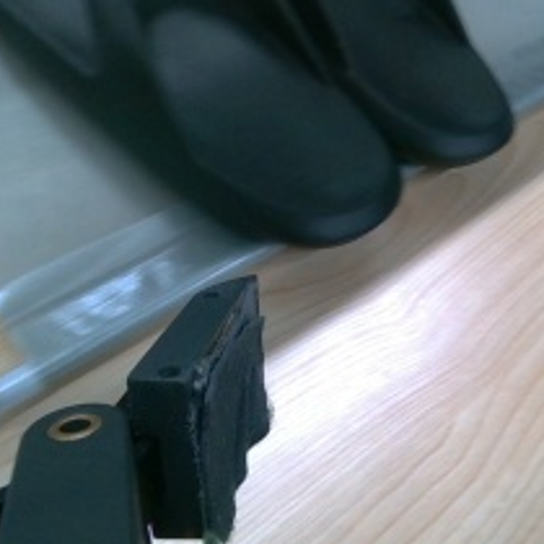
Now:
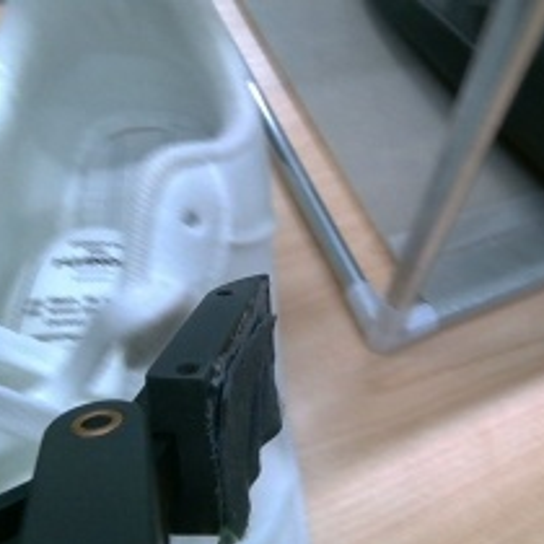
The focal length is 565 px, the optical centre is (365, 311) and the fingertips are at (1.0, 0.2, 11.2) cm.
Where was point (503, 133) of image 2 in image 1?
[129, 147]
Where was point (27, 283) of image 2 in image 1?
out of view
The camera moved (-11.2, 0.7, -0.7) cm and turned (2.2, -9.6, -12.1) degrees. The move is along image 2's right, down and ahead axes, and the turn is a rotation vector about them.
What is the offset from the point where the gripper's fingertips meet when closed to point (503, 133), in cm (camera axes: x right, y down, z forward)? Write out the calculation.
Same point in image 1: (129, 147)
Lens distortion: small
Corrected for the turn = (129, 147) rotated by (-2.2, 9.6, 12.1) degrees = (269, 144)
Parallax in x = 269 − 503 = -234 px
Pixels from centre = 269 − 365 = -96 px
Depth = (focal length × move right − pixels from centre × move ahead) / parallax = (565 × (-11.2) − (-96) × (-0.7)) / (-234) = (-6328 − 67.2) / (-234) = -6395.2 / (-234) = 27.3 cm
Right of the camera = (x − centre x) × depth / focal length = (503 − 365) × 27.3 / 565 = 6.7 cm
Down from the camera = (y − centre y) × depth / focal length = (133 − 311) × 27.3 / 565 = -8.6 cm
Offset = (right, down, depth) − fingertips = (6.7, -8.6, 27.3) − (1.0, 0.2, 11.2) = (5.7, -8.8, 16.1) cm
Would closing now pinch that exact spot? no
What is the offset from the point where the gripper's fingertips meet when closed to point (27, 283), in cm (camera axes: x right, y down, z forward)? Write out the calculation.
Same point in image 1: out of view, so can't triangulate
Depth by eye ≈ 15.1 cm
Right of the camera = (x − centre x) × depth / focal length = (27 − 365) × 15.1 / 565 = -9.0 cm
Down from the camera = (y − centre y) × depth / focal length = (283 − 311) × 15.1 / 565 = -0.7 cm
Offset = (right, down, depth) − fingertips = (-9.0, -0.7, 15.1) − (1.0, 0.2, 11.2) = (-10.0, -0.9, 3.9) cm
Would closing now pinch that exact spot? no
